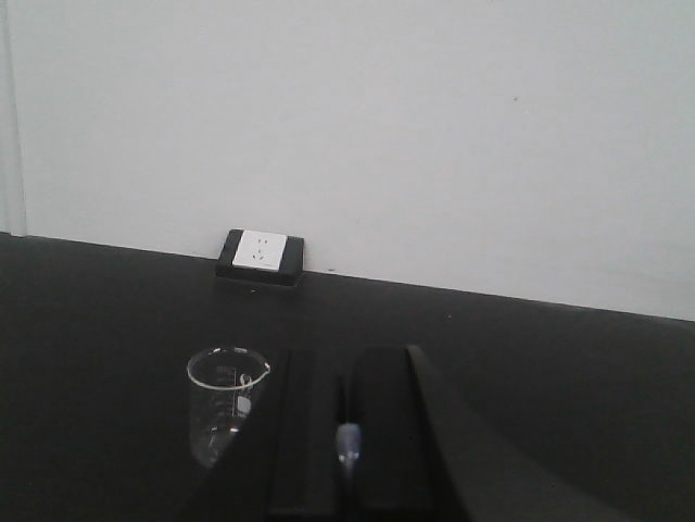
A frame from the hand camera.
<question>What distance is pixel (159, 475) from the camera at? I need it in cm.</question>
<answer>49.2 cm</answer>
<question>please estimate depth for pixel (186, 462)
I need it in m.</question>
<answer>0.508 m</answer>
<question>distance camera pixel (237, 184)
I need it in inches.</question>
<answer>39.0 in</answer>
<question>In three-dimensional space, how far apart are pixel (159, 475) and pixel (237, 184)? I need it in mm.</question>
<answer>594 mm</answer>
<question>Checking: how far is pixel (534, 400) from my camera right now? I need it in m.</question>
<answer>0.681 m</answer>
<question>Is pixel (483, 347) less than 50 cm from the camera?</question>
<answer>nope</answer>
